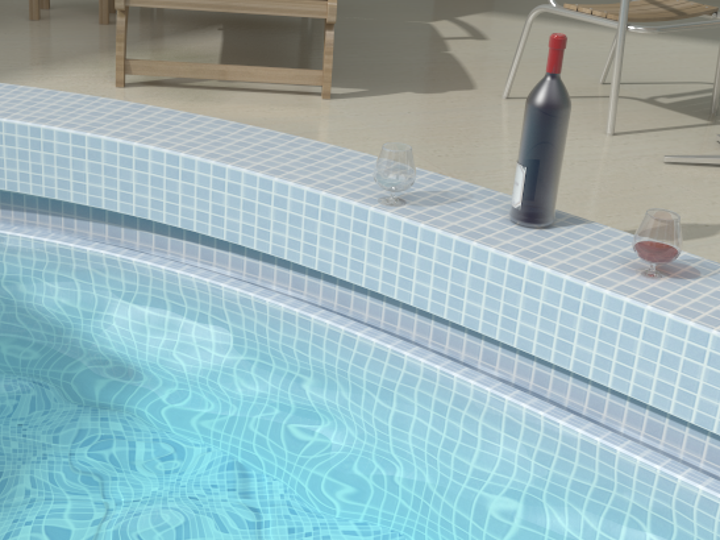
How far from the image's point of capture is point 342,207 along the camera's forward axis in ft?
9.16

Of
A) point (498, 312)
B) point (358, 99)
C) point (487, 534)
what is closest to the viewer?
point (487, 534)

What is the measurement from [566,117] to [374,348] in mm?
708

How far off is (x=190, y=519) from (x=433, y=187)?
1152 mm

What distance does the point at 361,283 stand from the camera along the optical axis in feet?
9.25

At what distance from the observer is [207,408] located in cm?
248

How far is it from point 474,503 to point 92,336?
3.41 feet

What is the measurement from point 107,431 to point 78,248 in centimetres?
100

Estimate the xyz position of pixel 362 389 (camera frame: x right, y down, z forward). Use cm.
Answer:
(1, 27, 262)

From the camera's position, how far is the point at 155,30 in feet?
15.6

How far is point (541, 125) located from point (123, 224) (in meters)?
1.29

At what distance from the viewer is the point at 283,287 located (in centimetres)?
310

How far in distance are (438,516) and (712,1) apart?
207 inches

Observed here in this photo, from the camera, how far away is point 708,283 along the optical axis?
2467mm

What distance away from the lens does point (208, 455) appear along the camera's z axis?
2.31 metres

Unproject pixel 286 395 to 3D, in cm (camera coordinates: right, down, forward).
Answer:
(-16, 28, 256)

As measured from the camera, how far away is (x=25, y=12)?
16.1 feet

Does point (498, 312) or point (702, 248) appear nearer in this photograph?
point (498, 312)

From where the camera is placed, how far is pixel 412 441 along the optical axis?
2426mm

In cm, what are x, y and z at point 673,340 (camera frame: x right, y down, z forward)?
(62, 14, 231)

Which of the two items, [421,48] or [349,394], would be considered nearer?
[349,394]

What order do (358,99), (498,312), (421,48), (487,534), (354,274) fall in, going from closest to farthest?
(487,534) < (498,312) < (354,274) < (358,99) < (421,48)

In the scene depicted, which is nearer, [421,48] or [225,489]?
[225,489]
